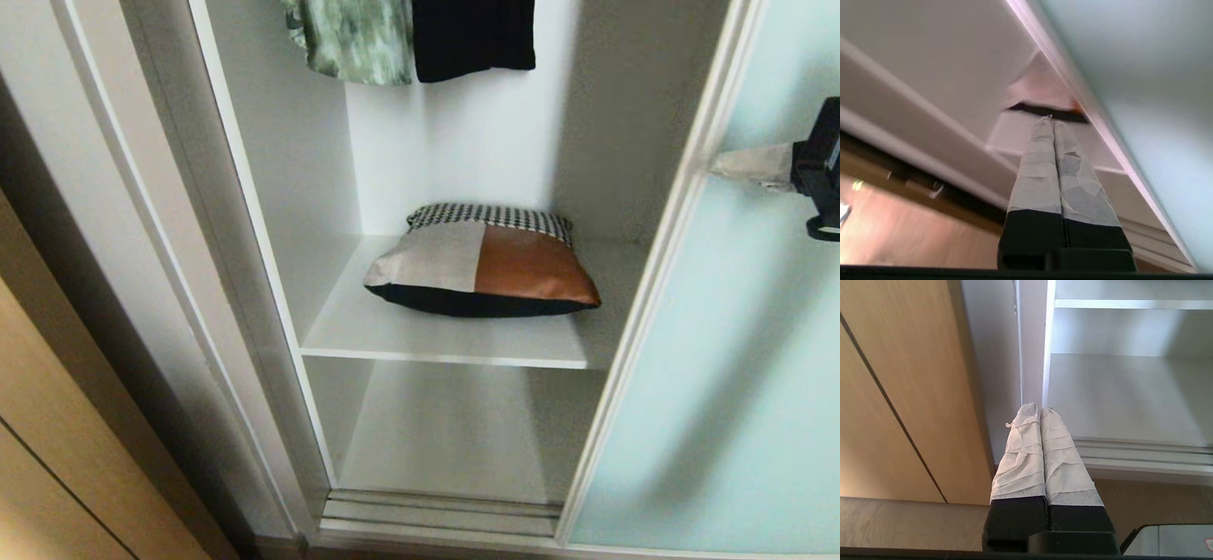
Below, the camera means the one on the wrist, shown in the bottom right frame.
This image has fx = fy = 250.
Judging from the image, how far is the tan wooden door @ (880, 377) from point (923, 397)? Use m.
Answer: roughly 0.112 m
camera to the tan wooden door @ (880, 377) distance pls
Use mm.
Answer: roughly 610 mm
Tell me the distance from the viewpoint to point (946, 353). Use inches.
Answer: roughly 21.6 in
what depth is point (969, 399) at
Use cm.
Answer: roughly 65.1 cm
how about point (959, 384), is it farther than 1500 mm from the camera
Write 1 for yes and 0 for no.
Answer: 0
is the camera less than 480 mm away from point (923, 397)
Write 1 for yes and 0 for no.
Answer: 0
